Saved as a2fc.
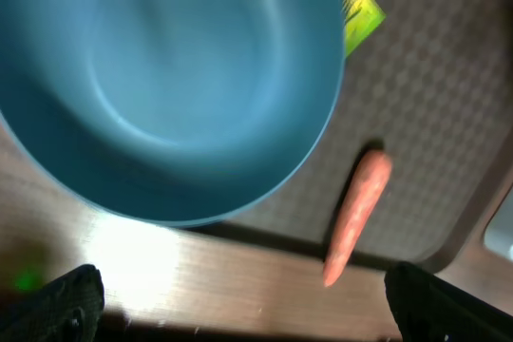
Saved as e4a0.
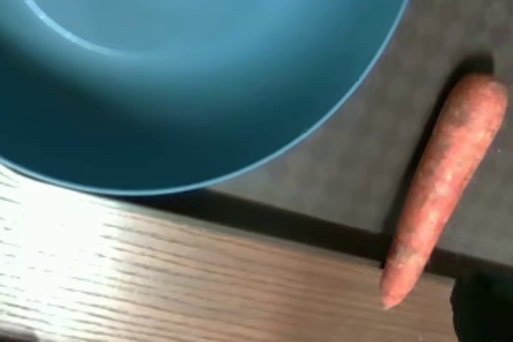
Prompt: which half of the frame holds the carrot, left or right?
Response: right

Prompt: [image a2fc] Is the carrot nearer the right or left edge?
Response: right

